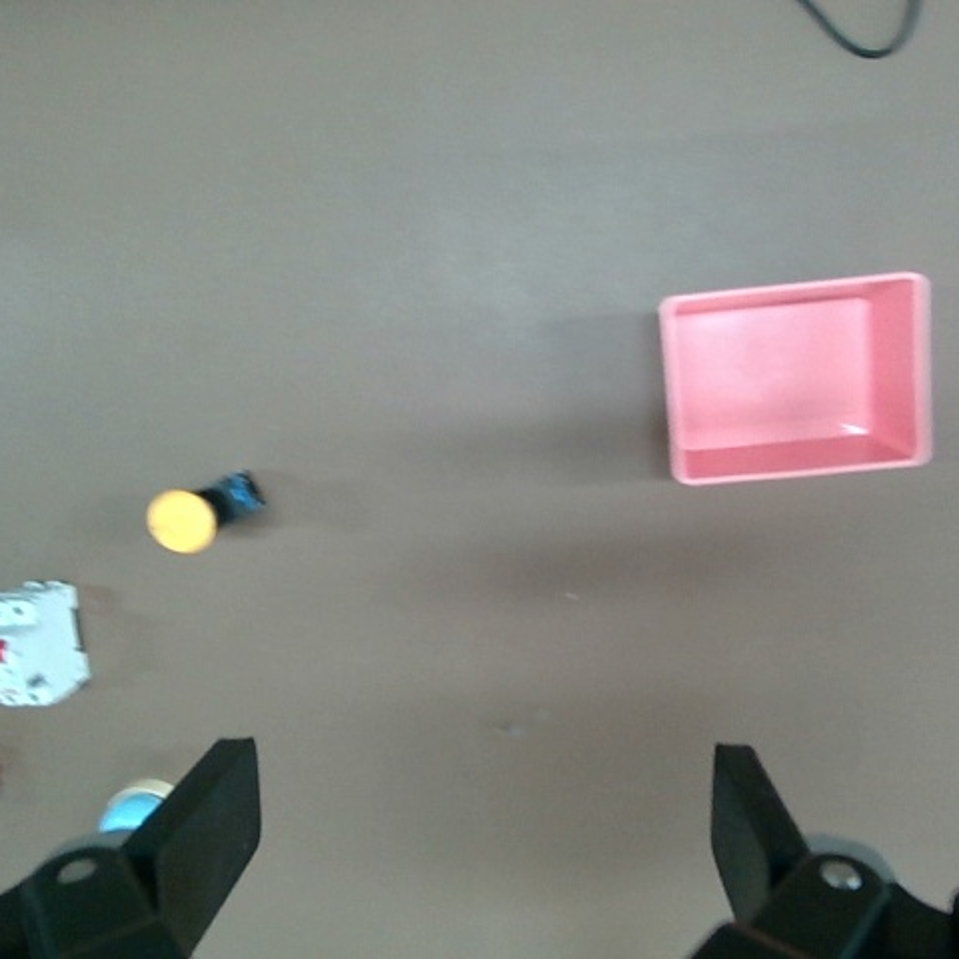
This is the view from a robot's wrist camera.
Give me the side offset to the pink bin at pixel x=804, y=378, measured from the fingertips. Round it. 19 centimeters right
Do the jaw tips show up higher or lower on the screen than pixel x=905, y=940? Higher
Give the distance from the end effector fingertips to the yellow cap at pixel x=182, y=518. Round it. 37 centimeters
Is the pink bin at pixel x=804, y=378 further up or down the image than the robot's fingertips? Up
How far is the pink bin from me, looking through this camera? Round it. 51 centimeters
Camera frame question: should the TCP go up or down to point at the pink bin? Up
